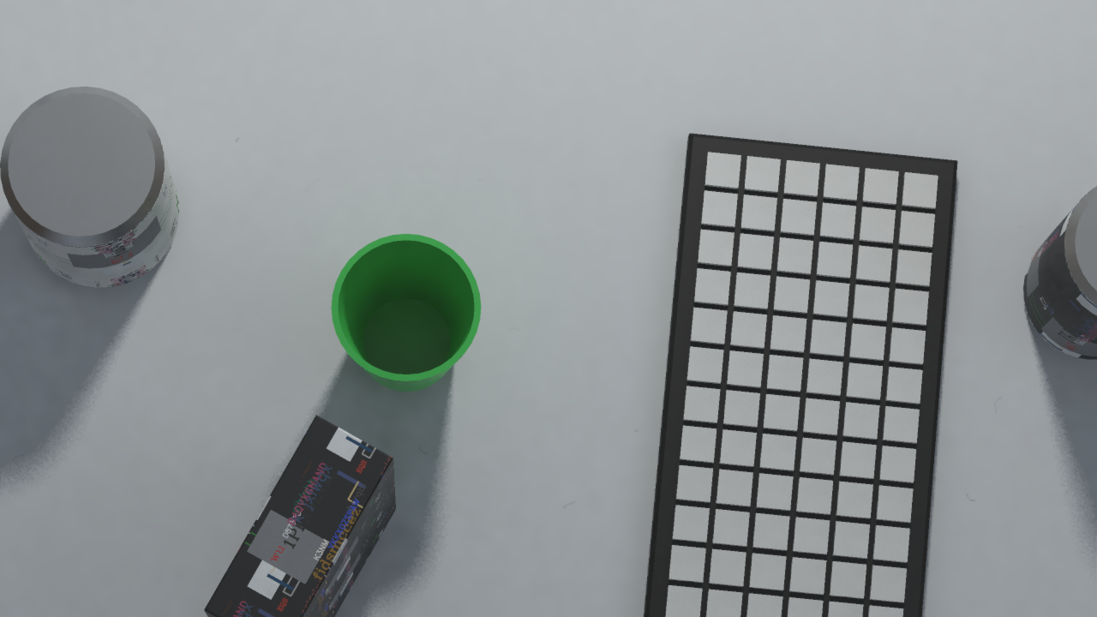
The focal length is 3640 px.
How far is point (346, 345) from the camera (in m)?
1.643
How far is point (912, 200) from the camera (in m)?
1.745
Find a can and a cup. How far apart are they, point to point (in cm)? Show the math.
Can: at (90, 186), depth ≈ 163.7 cm
Cup: at (406, 310), depth ≈ 174.0 cm
Gap in the image plane ≈ 14.9 cm
Depth gap = 174.0 − 163.7 = 10.3 cm
Distance = √(gap in the image plane² + depth gap²) = √(14.9² + 10.3²) = 18.1 cm
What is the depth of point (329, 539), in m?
1.542
